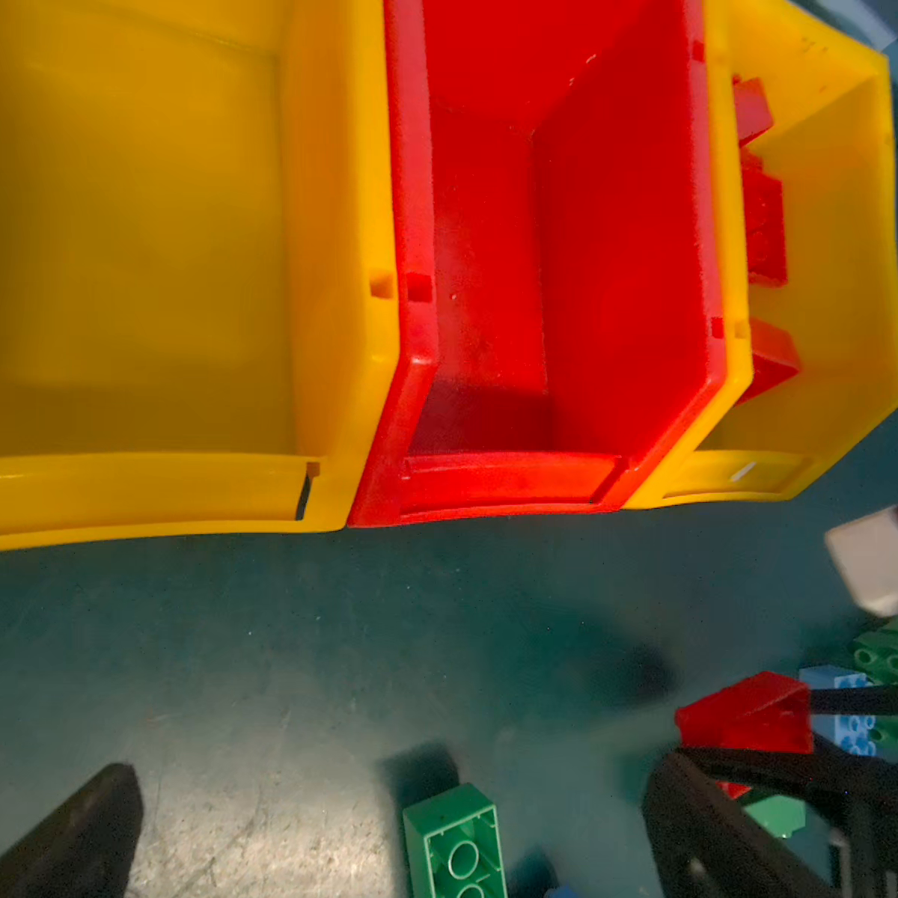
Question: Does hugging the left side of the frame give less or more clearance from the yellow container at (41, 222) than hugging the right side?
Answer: Less

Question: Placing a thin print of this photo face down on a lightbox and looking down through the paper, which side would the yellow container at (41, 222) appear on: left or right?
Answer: Right

